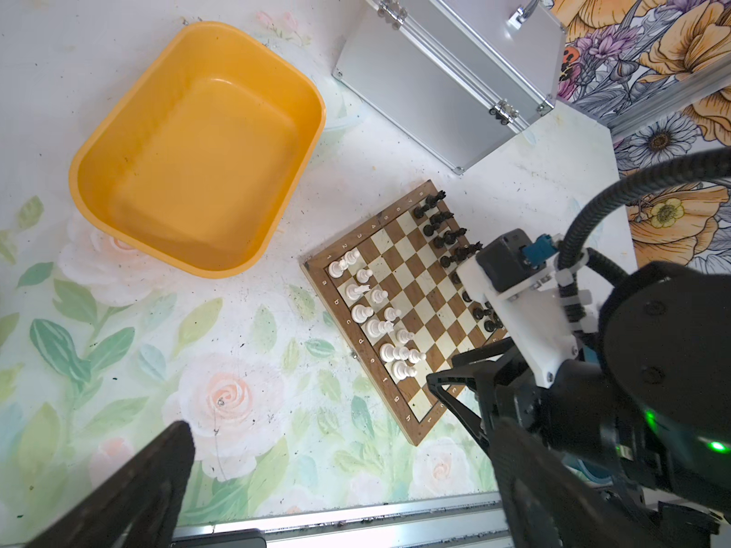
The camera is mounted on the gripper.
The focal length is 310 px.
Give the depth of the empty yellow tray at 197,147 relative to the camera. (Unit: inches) 13.0
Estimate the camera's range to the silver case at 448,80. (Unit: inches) 15.4
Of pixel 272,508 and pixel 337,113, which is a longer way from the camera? pixel 337,113
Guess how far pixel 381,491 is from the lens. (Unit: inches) 14.0
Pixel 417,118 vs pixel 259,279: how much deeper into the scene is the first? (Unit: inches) 4.5
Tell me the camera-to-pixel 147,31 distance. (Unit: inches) 13.1
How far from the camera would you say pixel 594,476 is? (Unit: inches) 12.6
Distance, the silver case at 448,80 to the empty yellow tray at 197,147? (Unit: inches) 12.4
